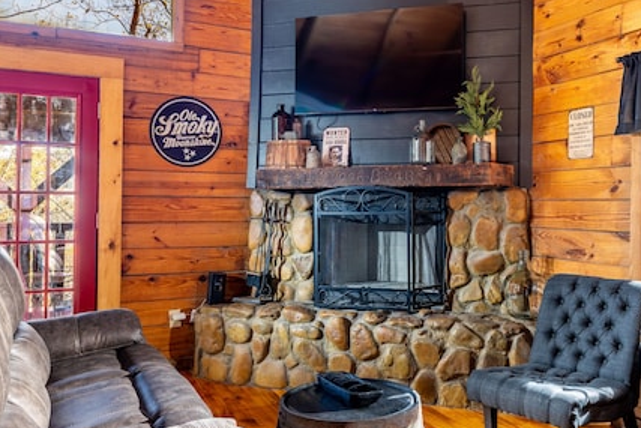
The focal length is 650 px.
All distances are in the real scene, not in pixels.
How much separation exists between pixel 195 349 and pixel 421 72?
238 cm

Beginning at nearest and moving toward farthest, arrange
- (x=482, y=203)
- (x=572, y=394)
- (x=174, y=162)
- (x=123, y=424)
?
(x=123, y=424)
(x=572, y=394)
(x=482, y=203)
(x=174, y=162)

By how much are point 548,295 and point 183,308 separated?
256 centimetres

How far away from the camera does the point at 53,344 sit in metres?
2.99

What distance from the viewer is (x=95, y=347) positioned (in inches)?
122

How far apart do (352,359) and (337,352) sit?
11 centimetres

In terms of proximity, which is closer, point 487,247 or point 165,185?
point 487,247

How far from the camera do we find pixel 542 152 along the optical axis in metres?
3.83

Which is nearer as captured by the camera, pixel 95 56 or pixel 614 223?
pixel 614 223

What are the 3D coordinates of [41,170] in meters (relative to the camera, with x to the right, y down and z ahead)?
(-1.78, -0.28, 4.33)

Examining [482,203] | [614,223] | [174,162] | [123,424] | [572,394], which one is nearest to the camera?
[123,424]

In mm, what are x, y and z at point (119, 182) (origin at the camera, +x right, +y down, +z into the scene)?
(-1332, -213, 4462)

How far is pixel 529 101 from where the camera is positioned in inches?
154

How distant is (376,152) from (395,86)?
45 centimetres

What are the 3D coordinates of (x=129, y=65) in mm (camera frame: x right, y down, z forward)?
(-1283, -1010, 4500)

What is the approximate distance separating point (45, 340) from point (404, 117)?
2.45 meters

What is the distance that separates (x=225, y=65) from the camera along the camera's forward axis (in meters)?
4.77

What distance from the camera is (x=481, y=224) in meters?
3.93

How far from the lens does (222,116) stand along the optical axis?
4770 mm

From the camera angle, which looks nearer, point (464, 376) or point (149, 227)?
point (464, 376)

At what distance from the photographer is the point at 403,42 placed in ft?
13.7

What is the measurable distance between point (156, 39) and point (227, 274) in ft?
5.60

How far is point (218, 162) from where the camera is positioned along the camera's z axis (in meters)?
4.77
